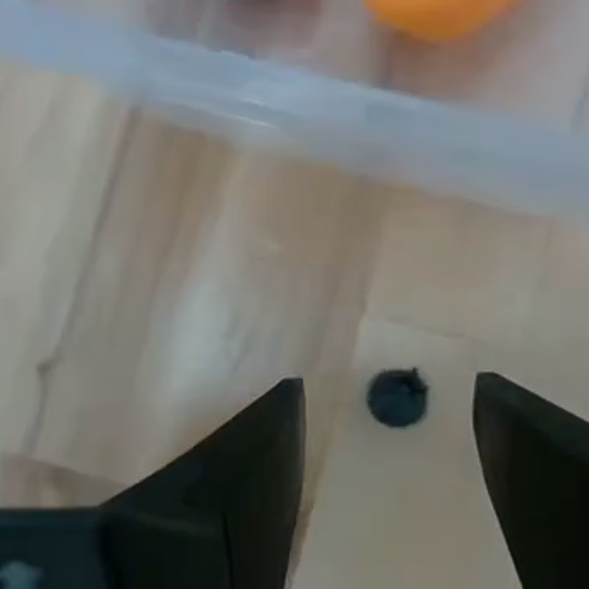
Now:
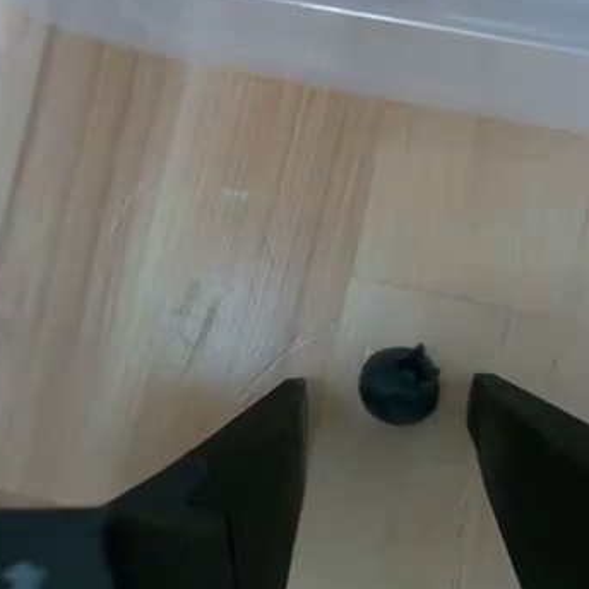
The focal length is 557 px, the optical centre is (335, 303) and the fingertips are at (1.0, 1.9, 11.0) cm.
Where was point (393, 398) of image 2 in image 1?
[393, 407]
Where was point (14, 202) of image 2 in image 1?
[96, 243]
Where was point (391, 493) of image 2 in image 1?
[390, 481]
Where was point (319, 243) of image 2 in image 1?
[339, 288]
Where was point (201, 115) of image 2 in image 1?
[250, 184]
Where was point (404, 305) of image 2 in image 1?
[402, 338]
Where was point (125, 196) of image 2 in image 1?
[187, 242]
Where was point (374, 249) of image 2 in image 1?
[380, 294]
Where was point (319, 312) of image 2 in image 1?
[337, 340]
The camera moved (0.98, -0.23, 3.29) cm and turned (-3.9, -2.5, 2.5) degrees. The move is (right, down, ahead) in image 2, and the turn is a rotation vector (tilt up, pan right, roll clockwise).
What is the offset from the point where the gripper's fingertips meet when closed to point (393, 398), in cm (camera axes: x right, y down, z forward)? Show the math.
In image 1: (393, 407)
Lens distortion: small
With the camera's turn undone = (393, 407) rotated by (3.9, 2.5, -2.5) degrees = (421, 366)
Disparity in y = 366 − 398 = -32 px
Pixels from centre = 366 − 303 = 63 px
Depth = (focal length × move down − pixels from centre × move ahead) ÷ disparity = (557 × (-0.23) − 63 × 3.29) ÷ (-32) = (-128.11 − 207.27) ÷ (-32) = -335.38 ÷ (-32) = 10.5 cm
Right of the camera = (x − centre x) × depth ÷ focal length = (393 − 335) × 10.5 ÷ 557 = 1.1 cm
Down from the camera = (y − centre y) × depth ÷ focal length = (398 − 303) × 10.5 ÷ 557 = 1.8 cm
Offset = (right, down, depth) − fingertips = (1.1, 1.8, 10.5) − (1.0, 1.9, 11.0) = (0.1, -0.1, -0.5) cm
Between the fingers? yes
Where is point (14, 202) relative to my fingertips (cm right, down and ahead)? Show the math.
In image 1: (96, 243)
Lens distortion: small
With the camera's turn undone = (96, 243) rotated by (3.9, 2.5, -2.5) degrees = (119, 216)
Disparity in x = 119 − 14 = 105 px
Pixels from centre = 119 − 335 = -216 px
Depth = (focal length × move right − pixels from centre × move ahead) ÷ disparity = (557 × 0.98 − (-216) × 3.29) ÷ 105 = (545.86 − (-710.64)) ÷ 105 = 1256.5 ÷ 105 = 12.0 cm
Right of the camera = (x − centre x) × depth ÷ focal length = (14 − 335) × 12.0 ÷ 557 = -6.9 cm
Down from the camera = (y − centre y) × depth ÷ focal length = (202 − 303) × 12.0 ÷ 557 = -2.2 cm
Offset = (right, down, depth) − fingertips = (-6.9, -2.2, 12.0) − (1.0, 1.9, 11.0) = (-7.9, -4.1, 1.0) cm
Between the fingers? no
